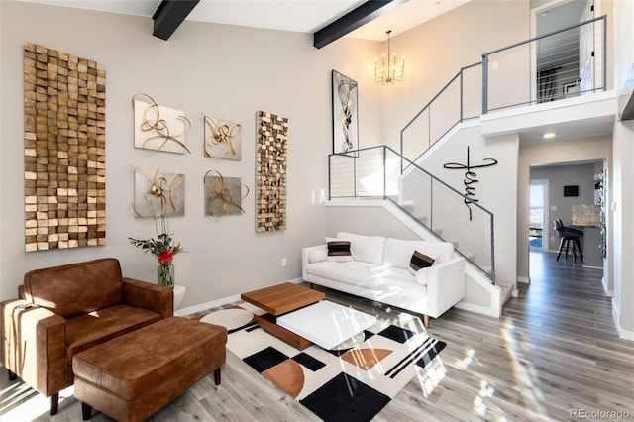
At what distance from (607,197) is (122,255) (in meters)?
6.91

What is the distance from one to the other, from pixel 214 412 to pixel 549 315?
13.2ft

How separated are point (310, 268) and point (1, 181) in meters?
3.50

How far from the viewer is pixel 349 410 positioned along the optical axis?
2010mm

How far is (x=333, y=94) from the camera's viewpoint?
5699mm

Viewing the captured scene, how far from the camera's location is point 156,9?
3.19 meters

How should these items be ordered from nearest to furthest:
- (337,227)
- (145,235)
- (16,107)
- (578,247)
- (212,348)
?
1. (212,348)
2. (16,107)
3. (145,235)
4. (337,227)
5. (578,247)

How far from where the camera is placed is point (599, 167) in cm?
626

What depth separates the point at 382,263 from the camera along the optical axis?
439 centimetres

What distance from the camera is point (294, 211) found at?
507cm

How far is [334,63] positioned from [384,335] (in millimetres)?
4952

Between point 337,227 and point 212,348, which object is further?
point 337,227

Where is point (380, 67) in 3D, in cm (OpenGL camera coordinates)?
(148, 332, -684)

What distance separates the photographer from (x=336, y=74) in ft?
18.8

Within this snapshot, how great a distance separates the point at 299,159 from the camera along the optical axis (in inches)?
203

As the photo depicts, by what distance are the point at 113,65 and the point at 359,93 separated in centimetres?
463

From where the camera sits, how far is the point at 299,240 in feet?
17.0

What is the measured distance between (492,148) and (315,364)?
423cm

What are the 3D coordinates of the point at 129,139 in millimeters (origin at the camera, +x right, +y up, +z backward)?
(-2061, 789, -3234)

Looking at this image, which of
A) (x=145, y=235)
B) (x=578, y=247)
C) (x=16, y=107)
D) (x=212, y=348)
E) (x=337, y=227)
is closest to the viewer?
(x=212, y=348)

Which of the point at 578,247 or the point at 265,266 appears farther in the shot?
the point at 578,247

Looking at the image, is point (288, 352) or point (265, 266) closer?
point (288, 352)

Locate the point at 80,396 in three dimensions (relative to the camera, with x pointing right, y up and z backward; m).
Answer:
(-1.48, -1.17, -1.85)
